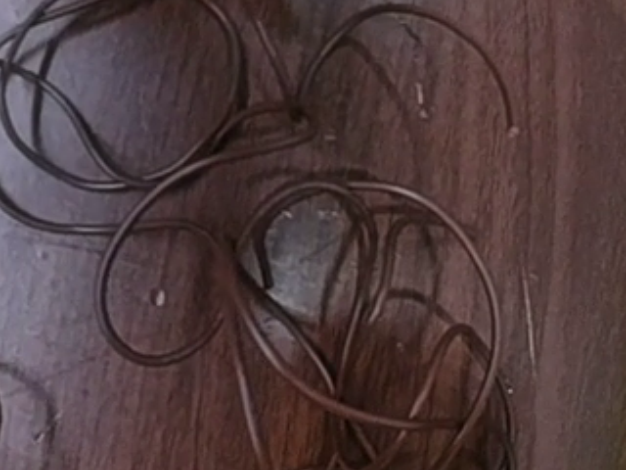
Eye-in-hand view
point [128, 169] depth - 13.1 centimetres
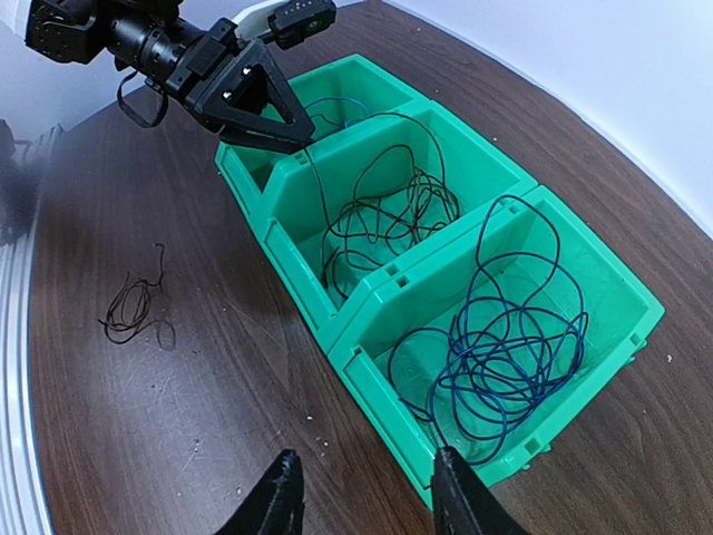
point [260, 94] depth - 25.4 centimetres
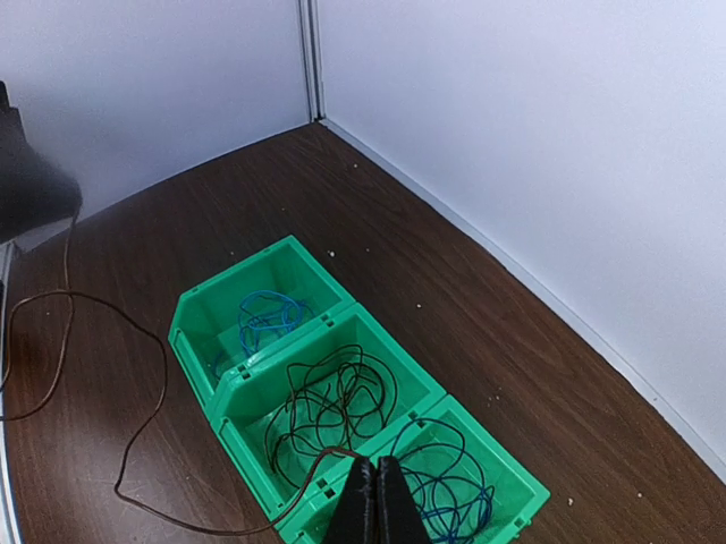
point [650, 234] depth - 32.2 centimetres
